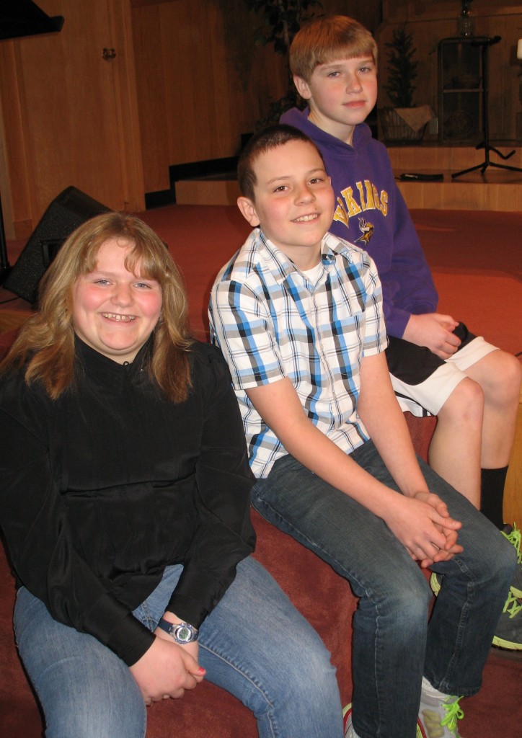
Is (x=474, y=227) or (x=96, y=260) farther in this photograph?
(x=474, y=227)

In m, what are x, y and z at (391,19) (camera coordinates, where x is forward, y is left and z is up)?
(8.13, -1.40, 3.77)

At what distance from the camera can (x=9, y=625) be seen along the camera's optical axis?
1396 millimetres

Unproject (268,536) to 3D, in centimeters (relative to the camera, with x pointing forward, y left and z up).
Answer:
(155, -2, -34)

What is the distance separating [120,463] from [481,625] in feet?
2.51

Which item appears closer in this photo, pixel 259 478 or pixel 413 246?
pixel 259 478

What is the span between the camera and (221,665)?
1.21 m

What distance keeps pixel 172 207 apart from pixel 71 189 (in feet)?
10.6

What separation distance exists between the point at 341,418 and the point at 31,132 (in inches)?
160

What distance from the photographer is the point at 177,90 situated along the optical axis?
616 centimetres

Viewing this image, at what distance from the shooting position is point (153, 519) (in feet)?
4.17

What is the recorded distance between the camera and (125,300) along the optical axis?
1.27 meters

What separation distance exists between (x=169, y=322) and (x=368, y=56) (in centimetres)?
97

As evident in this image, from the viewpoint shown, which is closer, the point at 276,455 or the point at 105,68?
the point at 276,455

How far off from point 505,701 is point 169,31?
5616mm

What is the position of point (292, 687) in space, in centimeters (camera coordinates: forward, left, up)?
(115, -5, -48)

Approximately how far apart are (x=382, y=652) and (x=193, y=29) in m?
5.95

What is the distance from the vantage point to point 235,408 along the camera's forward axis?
137 centimetres

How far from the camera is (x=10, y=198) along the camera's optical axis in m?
4.79

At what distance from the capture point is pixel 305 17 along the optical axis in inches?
241

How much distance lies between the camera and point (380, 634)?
1285 millimetres

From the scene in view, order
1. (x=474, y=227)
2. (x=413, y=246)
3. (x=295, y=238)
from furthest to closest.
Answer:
(x=474, y=227)
(x=413, y=246)
(x=295, y=238)

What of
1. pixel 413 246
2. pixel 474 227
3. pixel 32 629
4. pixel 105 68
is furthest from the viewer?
pixel 105 68
